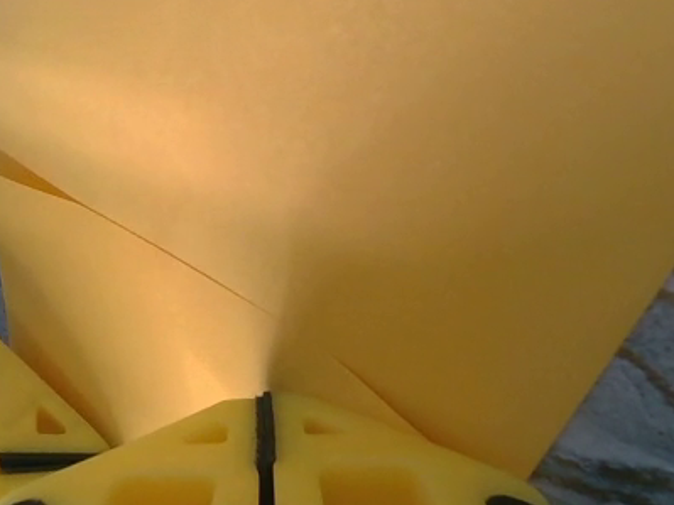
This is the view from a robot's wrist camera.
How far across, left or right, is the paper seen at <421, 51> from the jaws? 0.6 in to the right or so.
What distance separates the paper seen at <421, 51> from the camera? It's roughly 2.4 in from the lens.
